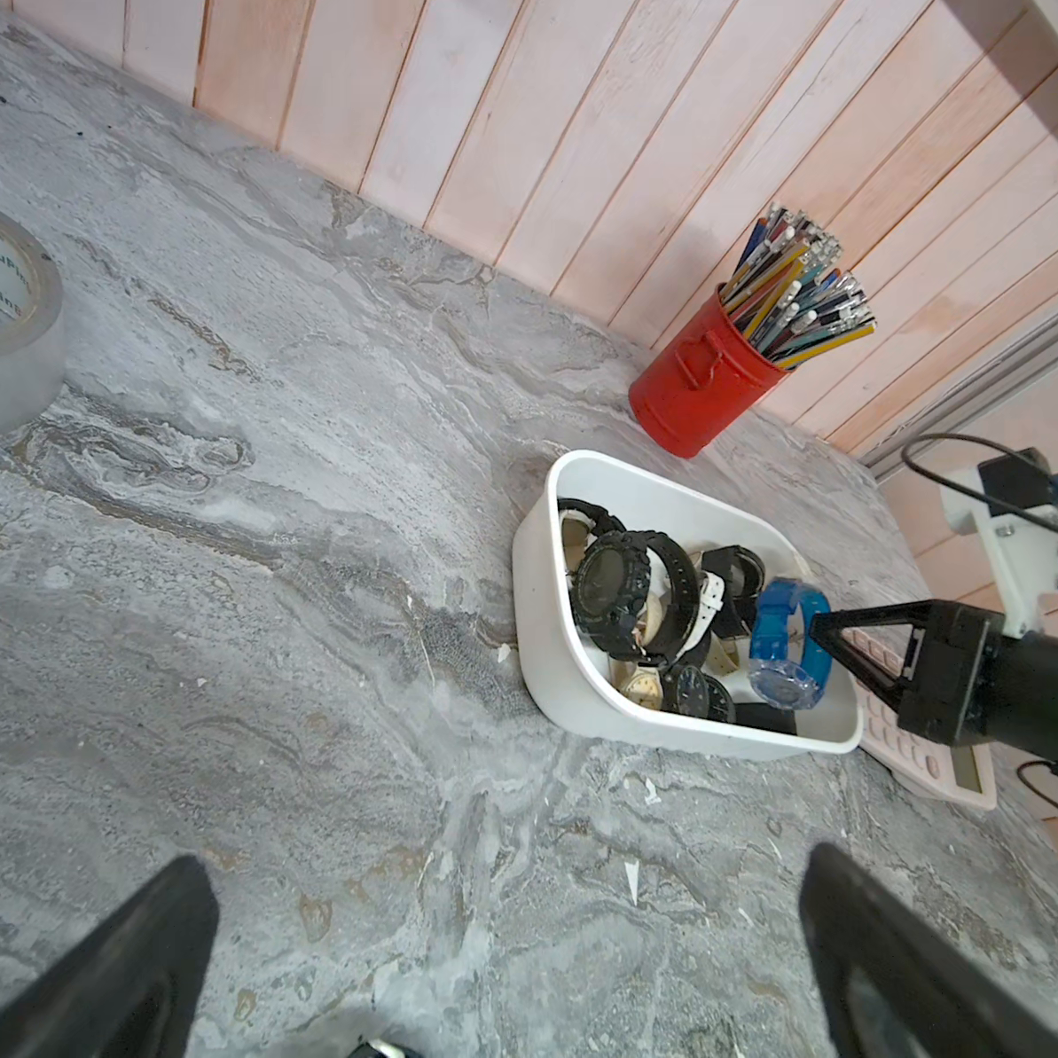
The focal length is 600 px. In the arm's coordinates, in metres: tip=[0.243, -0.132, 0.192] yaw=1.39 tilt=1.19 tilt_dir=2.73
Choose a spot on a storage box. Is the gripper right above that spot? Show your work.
Storage box: pixel (601, 709)
Going straight down, the gripper lands at: (259, 966)
Gap right in the image ~ 0.127 m
Gap up in the image ~ 0.099 m
Image right, in the arm's axes = (cos(yaw), sin(yaw)) = (cos(1.39), sin(1.39)) = (0.180, 0.984)
Image up, in the arm's axes = (-sin(yaw), cos(yaw)) = (-0.984, 0.180)
Move = gap right * image right + gap up * image up = 0.127 * (0.180, 0.984) + 0.099 * (-0.984, 0.180) = (-0.075, 0.143) m
Target = tip + move = (0.243, -0.132) + (-0.075, 0.143) = (0.168, 0.011) m
Distance to move = sqrt((-0.075)**2 + 0.143**2) = 0.161 m
Lined up (within 0.02 m)? 0.161 >= 0.02, so no
